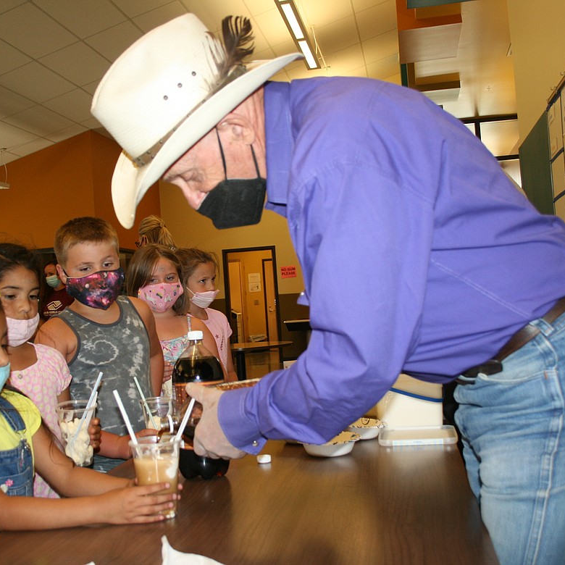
The real-world width of the dark soda bottle at (180, 379) is close to 0.1 meters.
The actual length of the dark soda bottle at (180, 379) is close to 0.3 meters.
Of the pair the plastic cup at (156, 465) and the dark soda bottle at (180, 379), the one farther out is the dark soda bottle.
The distance separating the plastic cup at (156, 465) and the white cowboy hat at (169, 101) is roughly 0.6 meters.
The distance from the camera to the white cowboy hat comes out to 1.2 meters.
